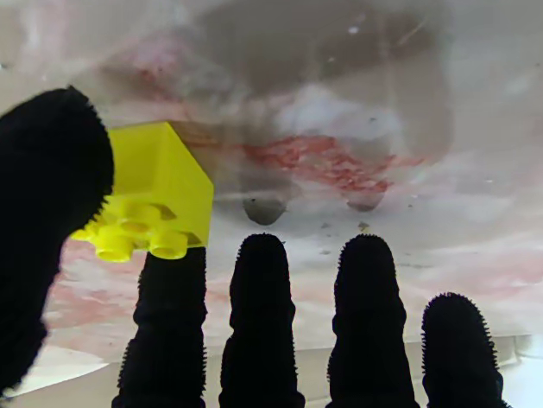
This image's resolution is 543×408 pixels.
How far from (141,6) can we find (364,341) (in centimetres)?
10.4

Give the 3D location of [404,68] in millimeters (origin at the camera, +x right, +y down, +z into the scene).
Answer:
(29, -30, 106)

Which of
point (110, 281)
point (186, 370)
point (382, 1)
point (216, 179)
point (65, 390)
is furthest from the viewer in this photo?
point (65, 390)

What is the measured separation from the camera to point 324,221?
6.84 inches

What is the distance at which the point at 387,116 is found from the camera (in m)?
0.120

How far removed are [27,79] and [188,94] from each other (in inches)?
1.48

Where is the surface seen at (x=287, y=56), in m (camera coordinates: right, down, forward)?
(0.003, -0.032, 0.102)

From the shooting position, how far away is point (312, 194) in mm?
155

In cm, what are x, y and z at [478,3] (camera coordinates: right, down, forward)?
(3.8, -3.7, 9.1)

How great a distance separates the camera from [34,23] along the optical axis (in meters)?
0.093

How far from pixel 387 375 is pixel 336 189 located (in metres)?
0.057

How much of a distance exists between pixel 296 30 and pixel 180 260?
7.9 cm

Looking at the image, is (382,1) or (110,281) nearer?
(382,1)

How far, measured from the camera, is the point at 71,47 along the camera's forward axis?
99 millimetres

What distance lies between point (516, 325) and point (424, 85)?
9.36 inches

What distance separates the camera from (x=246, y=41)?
0.098 meters

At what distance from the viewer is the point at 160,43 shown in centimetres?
9.8

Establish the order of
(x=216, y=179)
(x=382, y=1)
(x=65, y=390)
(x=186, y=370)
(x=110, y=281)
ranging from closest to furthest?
(x=382, y=1) → (x=186, y=370) → (x=216, y=179) → (x=110, y=281) → (x=65, y=390)

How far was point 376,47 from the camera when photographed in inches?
3.94

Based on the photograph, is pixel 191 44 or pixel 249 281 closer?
pixel 191 44

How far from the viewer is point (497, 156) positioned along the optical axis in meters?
0.138
